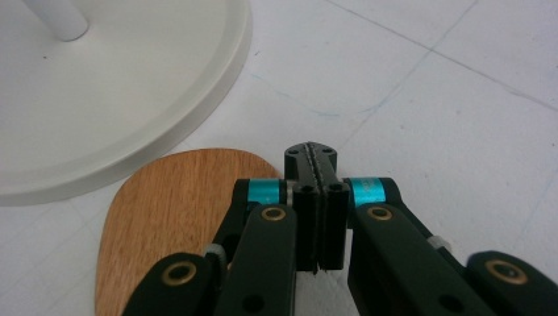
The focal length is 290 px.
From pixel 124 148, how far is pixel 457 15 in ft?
0.623

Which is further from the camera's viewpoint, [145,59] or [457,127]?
[145,59]

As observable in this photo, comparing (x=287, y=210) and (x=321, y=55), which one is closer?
(x=287, y=210)

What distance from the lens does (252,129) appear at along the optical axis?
138 millimetres

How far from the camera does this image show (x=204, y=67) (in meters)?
0.143

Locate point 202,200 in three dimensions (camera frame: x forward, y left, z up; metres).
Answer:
(0.118, 0.032, -0.018)

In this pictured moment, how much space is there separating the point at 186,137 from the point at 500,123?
145mm

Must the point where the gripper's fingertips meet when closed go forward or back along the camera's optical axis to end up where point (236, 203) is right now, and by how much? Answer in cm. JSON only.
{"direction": "back", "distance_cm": 3.3}

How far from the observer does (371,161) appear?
0.408 ft

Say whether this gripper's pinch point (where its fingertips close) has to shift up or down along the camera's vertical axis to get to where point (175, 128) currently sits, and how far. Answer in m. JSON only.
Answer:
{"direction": "up", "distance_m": 0.020}

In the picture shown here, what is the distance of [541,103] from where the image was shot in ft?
0.425

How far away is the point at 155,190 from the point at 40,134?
0.213 ft

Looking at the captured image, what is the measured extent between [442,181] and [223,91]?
0.357ft

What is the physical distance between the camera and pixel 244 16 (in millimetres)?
159

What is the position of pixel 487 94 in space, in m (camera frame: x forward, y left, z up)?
(0.135, -0.099, 0.030)

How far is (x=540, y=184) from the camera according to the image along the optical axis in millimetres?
112

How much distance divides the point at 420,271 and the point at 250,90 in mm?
121

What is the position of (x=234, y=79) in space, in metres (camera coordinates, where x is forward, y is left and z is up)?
(0.152, 0.023, 0.041)

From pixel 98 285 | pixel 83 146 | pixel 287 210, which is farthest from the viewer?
pixel 83 146

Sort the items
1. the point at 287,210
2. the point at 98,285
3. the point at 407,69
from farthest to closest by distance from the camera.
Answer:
1. the point at 407,69
2. the point at 98,285
3. the point at 287,210

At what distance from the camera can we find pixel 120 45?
0.157 metres

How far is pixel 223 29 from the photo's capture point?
0.512 ft

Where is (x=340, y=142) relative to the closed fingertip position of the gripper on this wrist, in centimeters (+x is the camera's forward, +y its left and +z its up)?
(1.8, -1.9, 1.3)

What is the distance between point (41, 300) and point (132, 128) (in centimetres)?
7.5

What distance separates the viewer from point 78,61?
0.506 feet

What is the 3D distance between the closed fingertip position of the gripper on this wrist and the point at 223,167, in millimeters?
35

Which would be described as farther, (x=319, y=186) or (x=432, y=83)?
(x=432, y=83)
